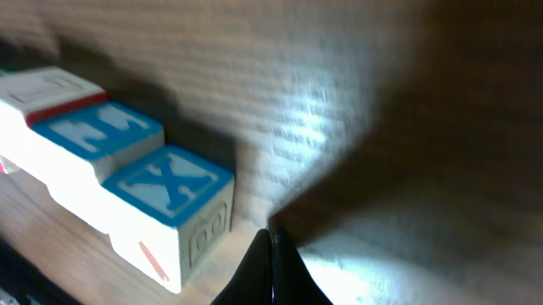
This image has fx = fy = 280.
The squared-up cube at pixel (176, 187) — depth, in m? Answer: 0.083
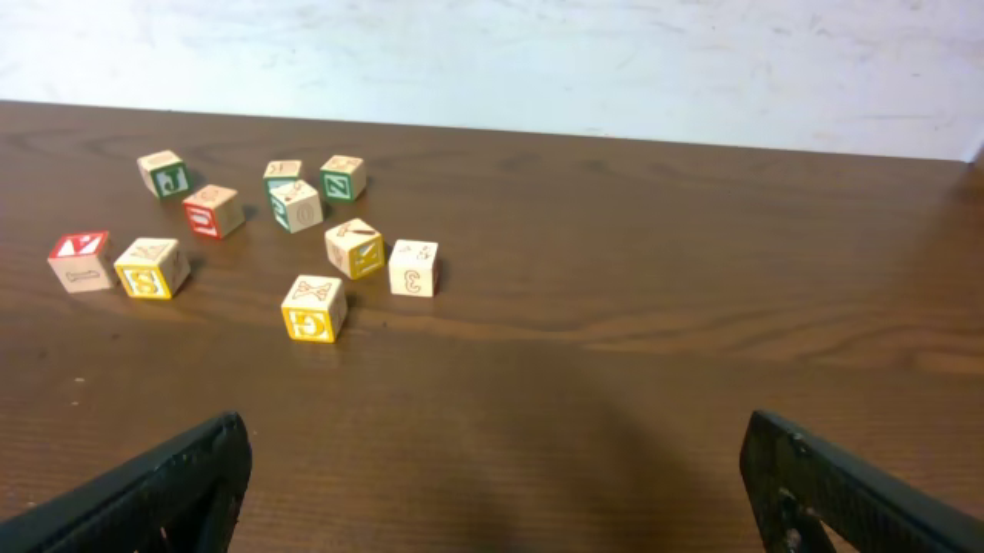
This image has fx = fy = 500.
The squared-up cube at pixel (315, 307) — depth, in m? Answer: 0.304
